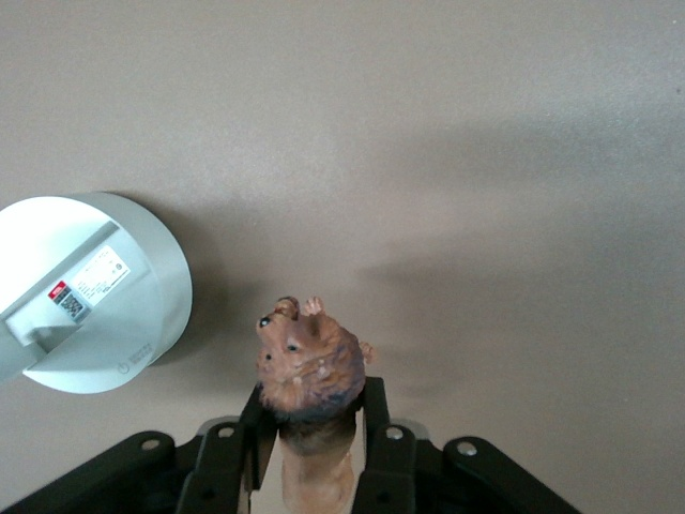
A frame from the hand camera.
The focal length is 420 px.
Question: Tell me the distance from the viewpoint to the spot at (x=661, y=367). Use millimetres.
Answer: about 247 millimetres

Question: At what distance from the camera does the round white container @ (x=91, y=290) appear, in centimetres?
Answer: about 24.1 centimetres

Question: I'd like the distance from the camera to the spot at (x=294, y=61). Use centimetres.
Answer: about 22.8 centimetres

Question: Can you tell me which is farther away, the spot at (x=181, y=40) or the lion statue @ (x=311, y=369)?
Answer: the spot at (x=181, y=40)

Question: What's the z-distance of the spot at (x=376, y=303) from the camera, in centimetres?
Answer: about 25.4 centimetres

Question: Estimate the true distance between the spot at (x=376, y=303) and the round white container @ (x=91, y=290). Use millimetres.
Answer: about 168 millimetres

